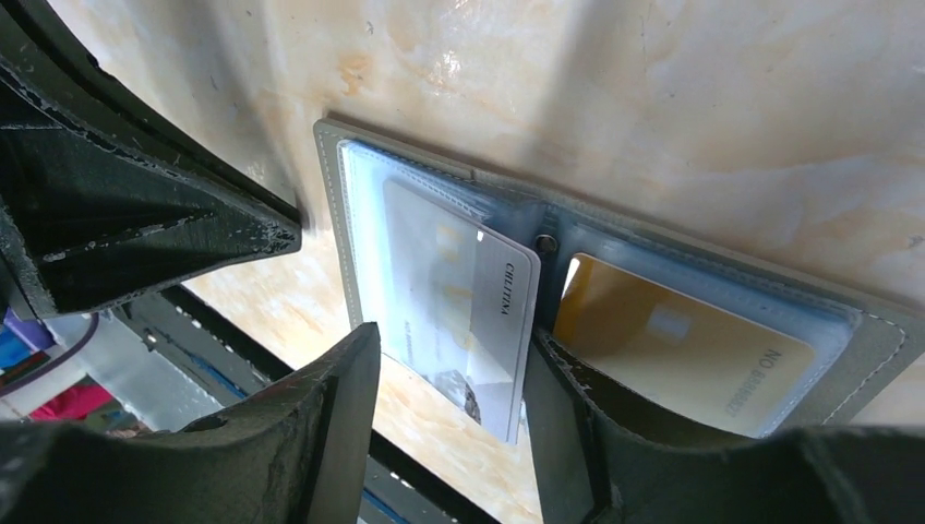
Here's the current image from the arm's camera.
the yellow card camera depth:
4 inches
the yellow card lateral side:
right
